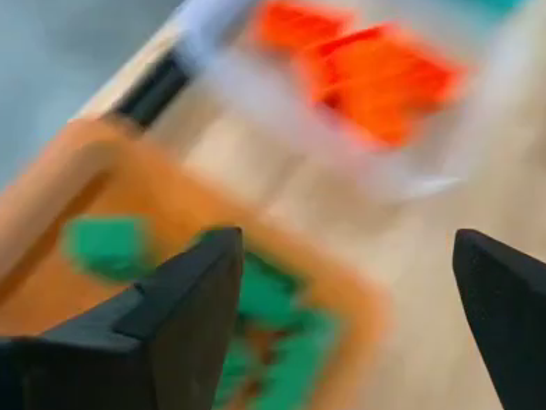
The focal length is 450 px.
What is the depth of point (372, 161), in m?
0.260
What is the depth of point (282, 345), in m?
0.229
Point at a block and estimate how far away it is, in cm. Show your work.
Pixel: (106, 239)
Endpoints: (109, 216), (109, 281)
Span in the image = 281 - 216 = 65 px
Physical span ~ 3.1 cm
Distance from the camera = focal length * physical span / span in the image = 450 * 3.1 / 65 = 21.5 cm
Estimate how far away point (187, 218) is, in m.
0.273
